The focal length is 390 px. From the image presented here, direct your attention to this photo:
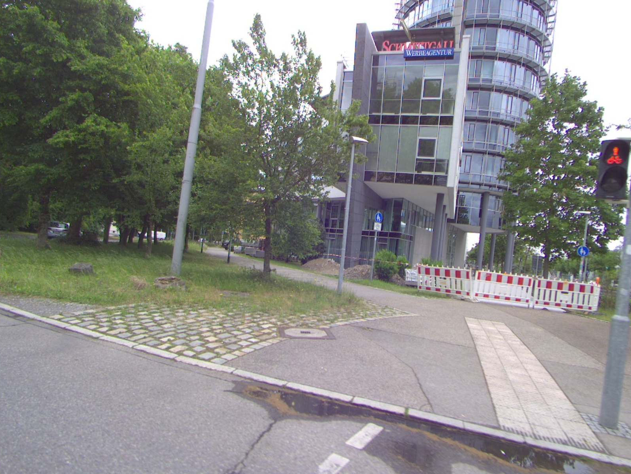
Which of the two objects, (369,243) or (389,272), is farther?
(369,243)

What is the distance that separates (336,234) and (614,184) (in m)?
35.2

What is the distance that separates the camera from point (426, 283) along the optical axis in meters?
16.2

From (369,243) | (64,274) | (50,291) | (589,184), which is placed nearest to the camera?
(50,291)

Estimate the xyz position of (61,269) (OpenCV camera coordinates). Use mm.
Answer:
(-5882, 741, 9255)

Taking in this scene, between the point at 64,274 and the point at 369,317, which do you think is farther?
the point at 64,274

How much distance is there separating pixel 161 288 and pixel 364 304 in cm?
456

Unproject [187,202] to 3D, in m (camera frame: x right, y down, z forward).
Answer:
(-3.43, -0.90, 10.63)

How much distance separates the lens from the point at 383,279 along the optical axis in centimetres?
1722

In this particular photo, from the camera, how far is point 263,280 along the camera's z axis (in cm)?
1148

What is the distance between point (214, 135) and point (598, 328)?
10873mm

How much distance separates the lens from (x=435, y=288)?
14.0 m

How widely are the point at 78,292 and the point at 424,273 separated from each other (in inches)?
432

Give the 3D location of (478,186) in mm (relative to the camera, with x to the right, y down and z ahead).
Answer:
(18421, -5472, 43303)

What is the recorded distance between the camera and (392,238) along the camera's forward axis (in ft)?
107

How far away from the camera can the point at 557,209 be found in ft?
68.0

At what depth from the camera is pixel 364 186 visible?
88.9ft

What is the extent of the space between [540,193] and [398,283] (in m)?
9.26

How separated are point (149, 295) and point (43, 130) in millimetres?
8759

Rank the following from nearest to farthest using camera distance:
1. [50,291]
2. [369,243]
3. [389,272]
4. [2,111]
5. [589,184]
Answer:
[50,291] → [2,111] → [389,272] → [589,184] → [369,243]

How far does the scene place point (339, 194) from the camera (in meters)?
37.0

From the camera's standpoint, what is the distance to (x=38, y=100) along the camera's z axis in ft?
44.3

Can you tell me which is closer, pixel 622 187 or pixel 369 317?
pixel 622 187
